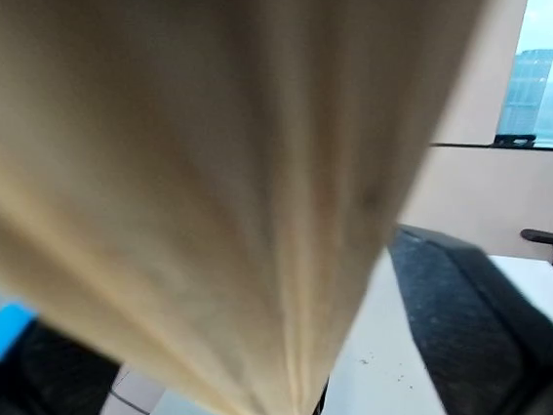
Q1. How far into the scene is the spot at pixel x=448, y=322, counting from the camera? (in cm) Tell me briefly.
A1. The spot at pixel x=448, y=322 sits 6.5 cm from the camera.

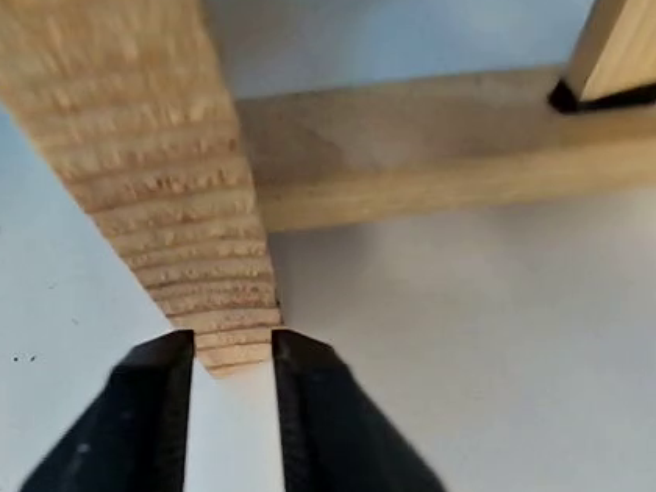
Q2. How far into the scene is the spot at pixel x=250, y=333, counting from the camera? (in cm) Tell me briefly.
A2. The spot at pixel x=250, y=333 sits 10.9 cm from the camera.

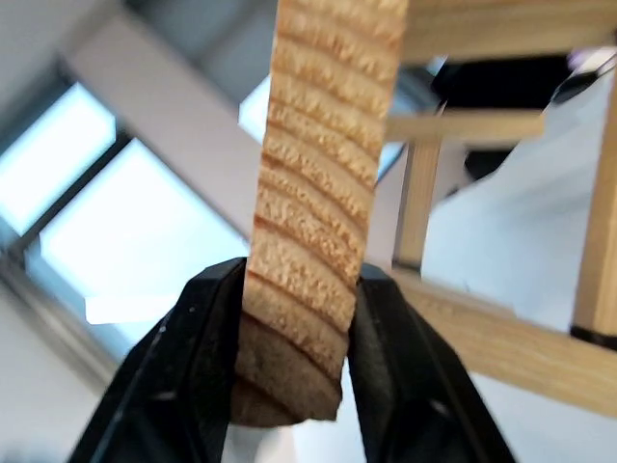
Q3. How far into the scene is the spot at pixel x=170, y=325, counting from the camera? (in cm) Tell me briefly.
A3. The spot at pixel x=170, y=325 sits 6.0 cm from the camera.

